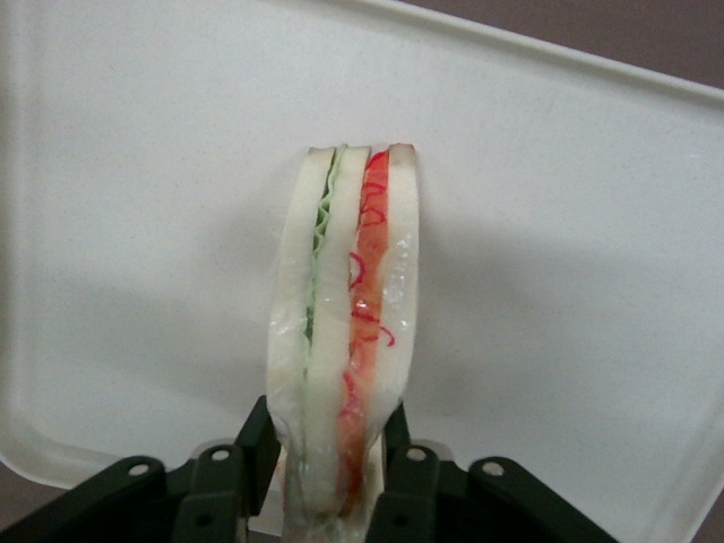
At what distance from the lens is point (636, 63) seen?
0.179 meters

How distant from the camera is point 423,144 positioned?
0.190 metres

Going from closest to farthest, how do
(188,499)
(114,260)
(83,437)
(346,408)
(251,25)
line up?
(188,499) → (346,408) → (251,25) → (114,260) → (83,437)

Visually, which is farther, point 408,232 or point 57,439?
point 57,439

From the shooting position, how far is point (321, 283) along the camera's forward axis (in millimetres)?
140

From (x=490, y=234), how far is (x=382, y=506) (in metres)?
0.140

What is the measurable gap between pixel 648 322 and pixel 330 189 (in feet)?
0.545

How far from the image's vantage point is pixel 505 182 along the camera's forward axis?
0.193 m

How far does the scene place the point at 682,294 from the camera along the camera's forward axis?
20.5 cm

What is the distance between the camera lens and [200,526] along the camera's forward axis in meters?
0.084

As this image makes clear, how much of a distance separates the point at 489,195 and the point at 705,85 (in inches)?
3.78

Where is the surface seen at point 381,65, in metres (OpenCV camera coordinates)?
(0.007, -0.088, 0.182)

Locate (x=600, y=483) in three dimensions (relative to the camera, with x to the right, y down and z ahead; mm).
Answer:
(128, 112, 237)

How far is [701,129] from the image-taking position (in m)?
0.185

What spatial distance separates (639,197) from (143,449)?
0.924ft

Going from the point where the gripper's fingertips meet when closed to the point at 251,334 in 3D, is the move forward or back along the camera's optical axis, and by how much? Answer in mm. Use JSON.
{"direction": "forward", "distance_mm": 55}

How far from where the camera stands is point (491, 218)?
0.650 feet

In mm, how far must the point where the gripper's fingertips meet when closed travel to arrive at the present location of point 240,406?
88

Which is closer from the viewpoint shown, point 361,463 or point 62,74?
point 361,463

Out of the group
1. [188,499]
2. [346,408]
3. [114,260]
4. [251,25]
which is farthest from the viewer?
[114,260]

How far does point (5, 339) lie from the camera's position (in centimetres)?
22.4

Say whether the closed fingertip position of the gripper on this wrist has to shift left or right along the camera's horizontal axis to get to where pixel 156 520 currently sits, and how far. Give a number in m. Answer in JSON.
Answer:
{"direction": "left", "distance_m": 0.037}

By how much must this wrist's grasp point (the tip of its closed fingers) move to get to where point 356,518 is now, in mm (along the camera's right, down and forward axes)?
(10, 21, -31)

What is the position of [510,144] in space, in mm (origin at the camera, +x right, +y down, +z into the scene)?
(63, -58, 189)

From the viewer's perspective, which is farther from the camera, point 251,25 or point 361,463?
point 251,25

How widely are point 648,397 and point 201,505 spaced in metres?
0.221
